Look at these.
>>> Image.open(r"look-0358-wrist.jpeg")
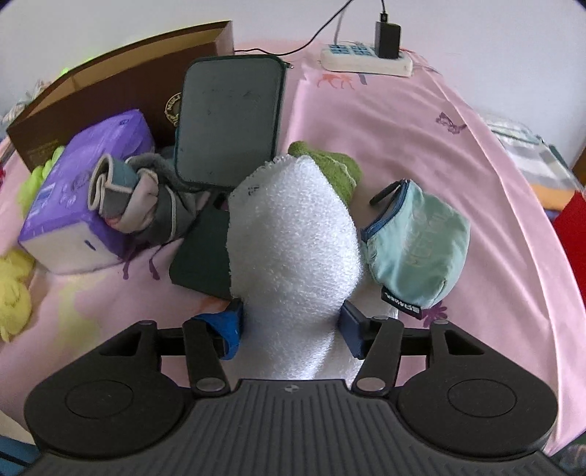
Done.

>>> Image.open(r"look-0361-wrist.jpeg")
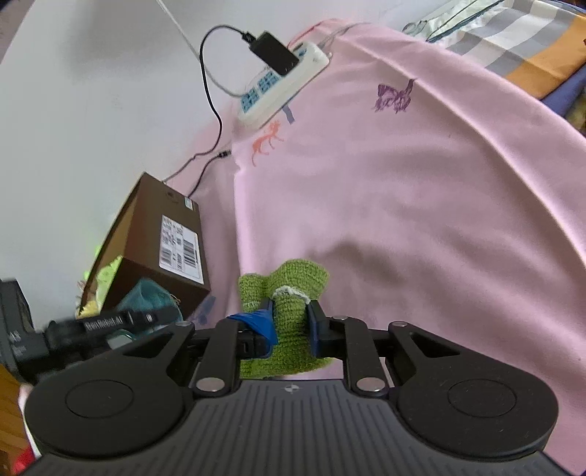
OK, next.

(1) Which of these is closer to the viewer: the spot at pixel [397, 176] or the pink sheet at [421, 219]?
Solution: the pink sheet at [421, 219]
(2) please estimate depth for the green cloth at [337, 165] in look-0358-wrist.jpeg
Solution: 20.8 cm
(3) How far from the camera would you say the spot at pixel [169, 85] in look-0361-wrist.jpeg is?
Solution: 49.5 cm
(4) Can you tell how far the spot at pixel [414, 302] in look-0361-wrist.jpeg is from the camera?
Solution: 15.4 cm
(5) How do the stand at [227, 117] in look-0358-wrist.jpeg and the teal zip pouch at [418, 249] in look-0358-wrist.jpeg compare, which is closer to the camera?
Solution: the stand
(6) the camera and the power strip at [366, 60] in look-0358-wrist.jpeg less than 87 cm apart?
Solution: yes
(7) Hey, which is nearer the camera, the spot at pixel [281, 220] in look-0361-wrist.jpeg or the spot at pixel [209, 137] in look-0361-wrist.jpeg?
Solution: the spot at pixel [281, 220] in look-0361-wrist.jpeg
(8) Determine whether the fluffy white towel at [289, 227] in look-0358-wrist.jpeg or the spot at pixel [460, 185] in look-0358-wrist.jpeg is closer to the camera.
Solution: the fluffy white towel at [289, 227] in look-0358-wrist.jpeg
